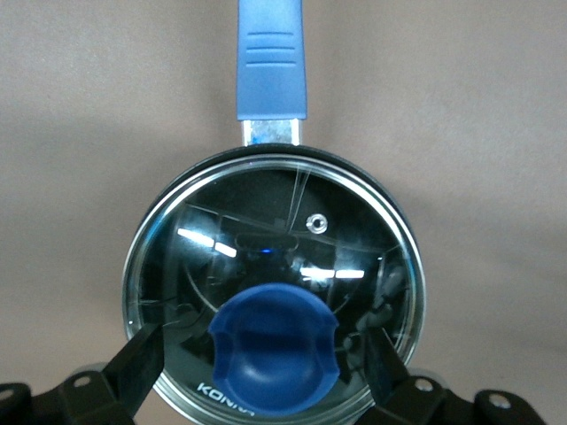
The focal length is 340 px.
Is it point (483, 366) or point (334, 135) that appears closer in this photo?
point (334, 135)

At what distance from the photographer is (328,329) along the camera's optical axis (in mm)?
149

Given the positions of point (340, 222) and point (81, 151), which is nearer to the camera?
point (340, 222)

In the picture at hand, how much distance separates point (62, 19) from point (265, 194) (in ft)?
0.646

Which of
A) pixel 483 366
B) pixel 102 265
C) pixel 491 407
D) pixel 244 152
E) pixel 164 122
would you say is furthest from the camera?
pixel 483 366

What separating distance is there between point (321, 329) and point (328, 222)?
0.186ft

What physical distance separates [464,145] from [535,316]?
0.163 metres

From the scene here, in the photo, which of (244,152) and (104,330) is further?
(104,330)

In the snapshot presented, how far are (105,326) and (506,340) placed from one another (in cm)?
34.1

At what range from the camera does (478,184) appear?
26.4 centimetres

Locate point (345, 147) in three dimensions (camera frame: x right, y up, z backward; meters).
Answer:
(0.044, 0.051, -0.256)

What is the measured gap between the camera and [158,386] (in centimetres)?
19.6

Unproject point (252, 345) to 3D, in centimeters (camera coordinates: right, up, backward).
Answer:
(-1.5, -5.7, -15.1)

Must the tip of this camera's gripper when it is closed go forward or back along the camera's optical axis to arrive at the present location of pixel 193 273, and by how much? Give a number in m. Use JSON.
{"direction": "forward", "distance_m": 0.025}

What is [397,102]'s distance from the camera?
250 mm

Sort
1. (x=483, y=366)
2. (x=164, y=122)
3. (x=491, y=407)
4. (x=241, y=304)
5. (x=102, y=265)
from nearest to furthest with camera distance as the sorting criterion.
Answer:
(x=491, y=407) → (x=241, y=304) → (x=164, y=122) → (x=102, y=265) → (x=483, y=366)

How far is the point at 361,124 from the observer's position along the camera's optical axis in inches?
9.95

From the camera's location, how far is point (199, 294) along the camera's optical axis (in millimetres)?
191

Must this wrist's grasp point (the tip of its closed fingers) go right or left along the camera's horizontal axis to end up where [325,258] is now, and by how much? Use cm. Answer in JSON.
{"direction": "right", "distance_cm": 3.1}

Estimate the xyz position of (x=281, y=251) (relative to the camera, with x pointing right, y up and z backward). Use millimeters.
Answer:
(-3, -19, -184)

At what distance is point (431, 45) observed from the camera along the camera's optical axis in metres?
0.242

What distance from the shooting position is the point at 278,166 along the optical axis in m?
0.175

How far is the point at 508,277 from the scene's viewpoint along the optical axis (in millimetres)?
283

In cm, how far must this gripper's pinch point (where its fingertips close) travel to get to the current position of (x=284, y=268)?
4.1

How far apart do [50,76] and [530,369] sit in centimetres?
45.5

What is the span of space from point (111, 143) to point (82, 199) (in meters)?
0.049

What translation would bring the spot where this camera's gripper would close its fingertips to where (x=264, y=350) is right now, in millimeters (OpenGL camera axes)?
(1, 3, 12)
